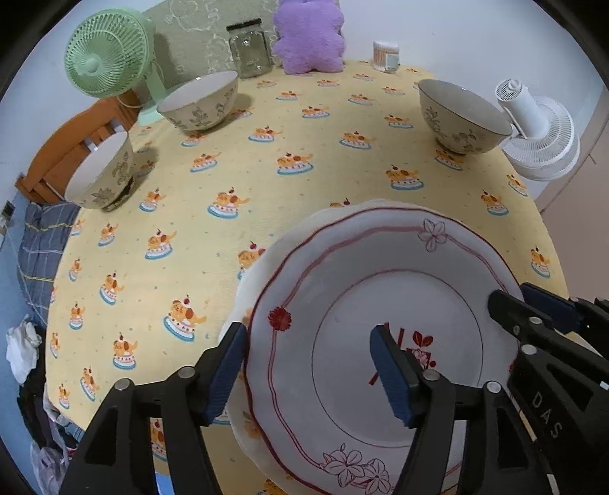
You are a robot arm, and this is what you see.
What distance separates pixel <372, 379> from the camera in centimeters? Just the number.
12.2

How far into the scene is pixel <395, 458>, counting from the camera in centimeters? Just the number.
9.5

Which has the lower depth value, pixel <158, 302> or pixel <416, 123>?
pixel <158, 302>

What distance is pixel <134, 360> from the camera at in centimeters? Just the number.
15.8

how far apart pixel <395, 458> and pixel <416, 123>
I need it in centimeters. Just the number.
36.2

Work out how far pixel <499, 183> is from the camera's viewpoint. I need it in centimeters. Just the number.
20.6

